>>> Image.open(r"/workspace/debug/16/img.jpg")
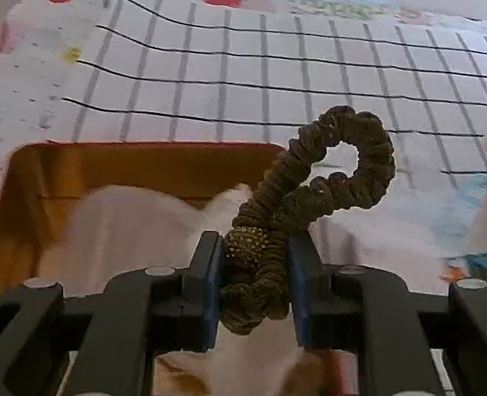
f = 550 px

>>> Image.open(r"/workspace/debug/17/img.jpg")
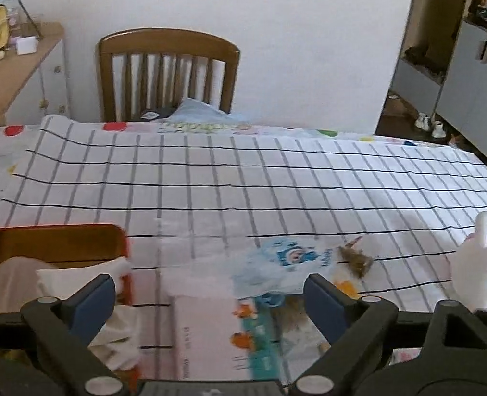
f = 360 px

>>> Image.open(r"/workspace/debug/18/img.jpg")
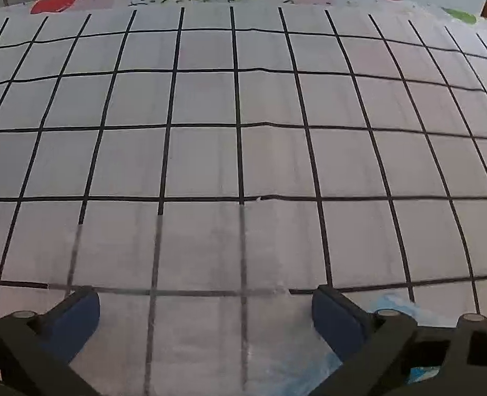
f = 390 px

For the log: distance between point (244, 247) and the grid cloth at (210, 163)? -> The segment joining point (244, 247) and the grid cloth at (210, 163) has a length of 4.9 cm.
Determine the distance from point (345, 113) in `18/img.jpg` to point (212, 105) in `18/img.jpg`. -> The distance separating point (345, 113) in `18/img.jpg` and point (212, 105) in `18/img.jpg` is roughly 7.9 cm.
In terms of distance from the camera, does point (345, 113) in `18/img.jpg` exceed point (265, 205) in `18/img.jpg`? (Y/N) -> Y
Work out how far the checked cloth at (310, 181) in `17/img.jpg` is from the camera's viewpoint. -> The range from the camera to the checked cloth at (310, 181) in `17/img.jpg` is 53.6 cm.
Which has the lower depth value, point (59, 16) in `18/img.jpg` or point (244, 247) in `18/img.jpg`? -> Looking at point (59, 16) in `18/img.jpg` and point (244, 247) in `18/img.jpg`, what sits nearer the lens is point (244, 247) in `18/img.jpg`.
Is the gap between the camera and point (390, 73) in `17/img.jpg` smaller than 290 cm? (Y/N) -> Y
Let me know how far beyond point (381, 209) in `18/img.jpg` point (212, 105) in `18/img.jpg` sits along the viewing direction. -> Relative to the camera, point (212, 105) in `18/img.jpg` is deeper than point (381, 209) in `18/img.jpg` by 3.2 cm.
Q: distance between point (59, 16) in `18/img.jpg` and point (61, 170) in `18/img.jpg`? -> The vector from point (59, 16) in `18/img.jpg` to point (61, 170) in `18/img.jpg` has a length of 16.6 cm.
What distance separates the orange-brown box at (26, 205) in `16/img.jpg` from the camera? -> The distance between the lens and the orange-brown box at (26, 205) in `16/img.jpg` is 34.9 cm.
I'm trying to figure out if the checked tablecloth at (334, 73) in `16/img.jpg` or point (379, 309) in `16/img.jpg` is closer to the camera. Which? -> The nearer to the camera, of the checked tablecloth at (334, 73) in `16/img.jpg` and point (379, 309) in `16/img.jpg`, is point (379, 309) in `16/img.jpg`.
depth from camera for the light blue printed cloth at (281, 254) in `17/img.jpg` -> Looking through the camera, the light blue printed cloth at (281, 254) in `17/img.jpg` is about 38.6 cm away.
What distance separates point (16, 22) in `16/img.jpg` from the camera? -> The range from the camera to point (16, 22) in `16/img.jpg` is 50.8 cm.
